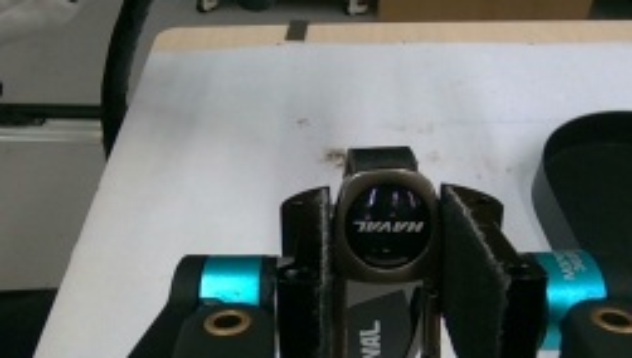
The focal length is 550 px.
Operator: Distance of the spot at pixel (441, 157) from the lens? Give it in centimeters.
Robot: ~41.2cm
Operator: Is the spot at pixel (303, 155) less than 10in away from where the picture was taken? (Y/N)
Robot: N
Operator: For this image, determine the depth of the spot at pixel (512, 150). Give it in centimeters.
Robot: ~41.9cm
